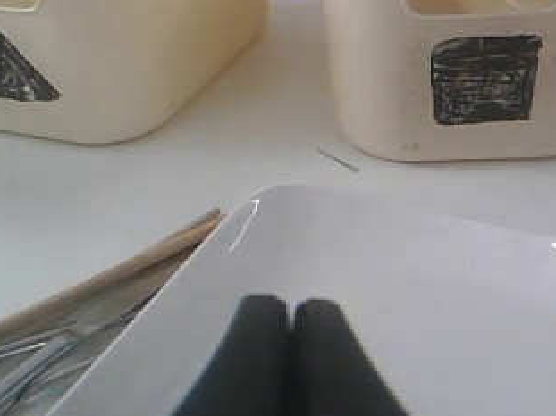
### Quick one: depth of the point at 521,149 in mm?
455 millimetres.

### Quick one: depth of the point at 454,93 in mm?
436 millimetres or so.

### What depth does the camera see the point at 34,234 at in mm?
It's roughly 457 millimetres from the lens.

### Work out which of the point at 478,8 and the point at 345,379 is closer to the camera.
The point at 345,379, by the look of it.

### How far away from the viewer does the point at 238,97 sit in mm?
Approximately 565 millimetres.

